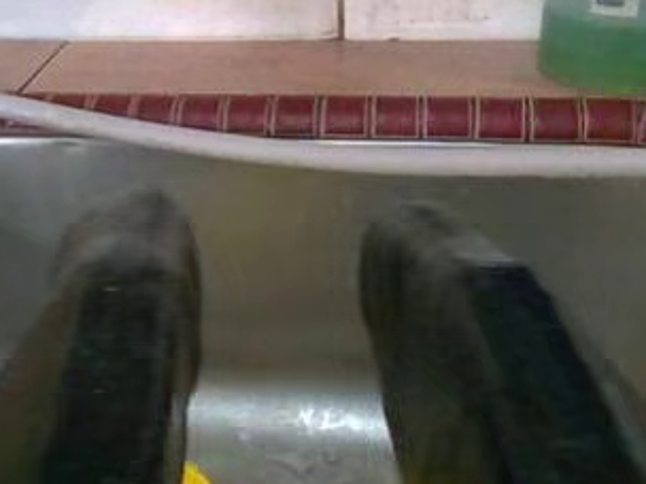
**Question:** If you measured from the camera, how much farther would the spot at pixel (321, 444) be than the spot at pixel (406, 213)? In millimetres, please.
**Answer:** 279

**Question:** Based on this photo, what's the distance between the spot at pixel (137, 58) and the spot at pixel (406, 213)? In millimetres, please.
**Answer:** 310

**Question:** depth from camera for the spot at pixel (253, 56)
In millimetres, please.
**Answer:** 381

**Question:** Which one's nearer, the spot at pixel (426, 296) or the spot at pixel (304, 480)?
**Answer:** spot at pixel (426, 296)

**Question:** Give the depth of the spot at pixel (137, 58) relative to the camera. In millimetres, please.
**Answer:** 379

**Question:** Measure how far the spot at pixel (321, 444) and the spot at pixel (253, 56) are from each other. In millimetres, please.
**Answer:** 175

